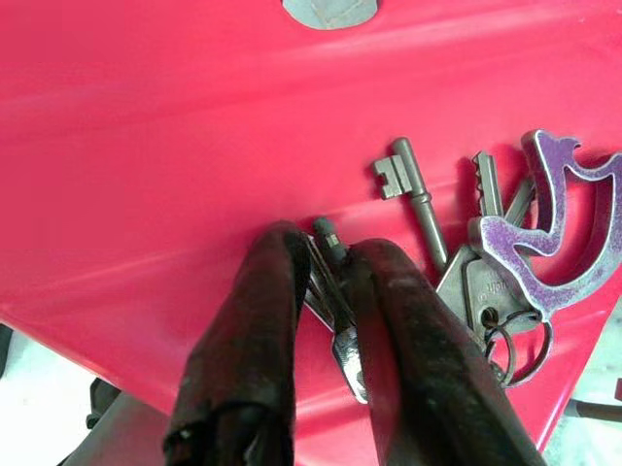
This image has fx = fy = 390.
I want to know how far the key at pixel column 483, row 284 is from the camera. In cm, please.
10.8 centimeters

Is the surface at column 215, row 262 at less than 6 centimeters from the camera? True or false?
false

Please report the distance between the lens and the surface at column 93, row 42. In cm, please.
9.7 centimeters

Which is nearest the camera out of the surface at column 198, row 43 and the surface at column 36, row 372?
the surface at column 198, row 43

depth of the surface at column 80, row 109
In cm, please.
9.7 centimeters

